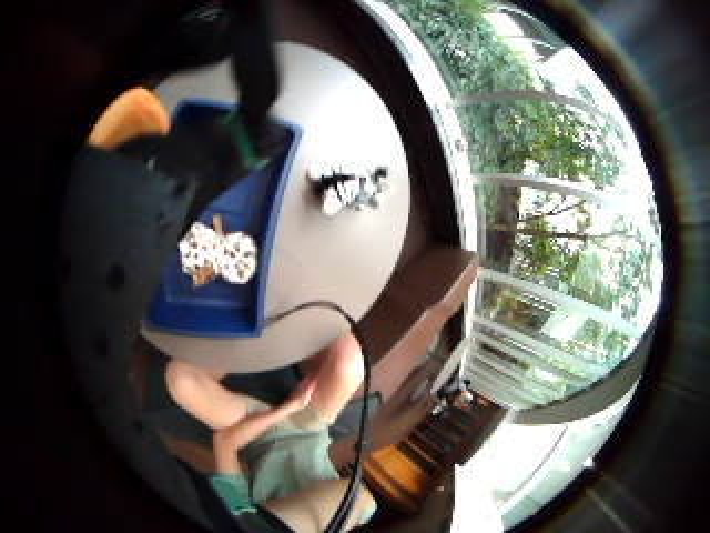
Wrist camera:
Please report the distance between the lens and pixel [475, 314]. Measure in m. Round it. Approx. 2.19 meters
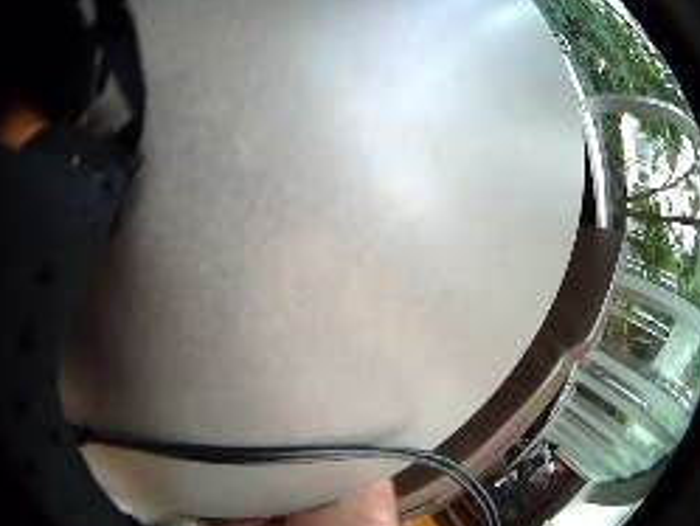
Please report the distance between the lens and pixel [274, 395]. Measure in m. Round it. Approx. 0.07 meters
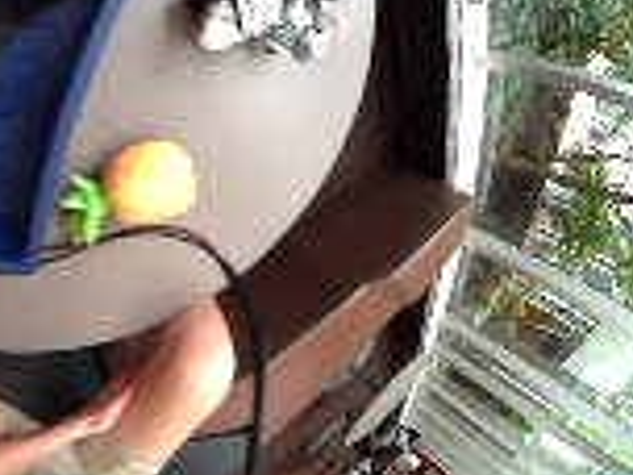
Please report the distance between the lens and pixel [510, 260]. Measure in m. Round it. Approx. 1.83 meters
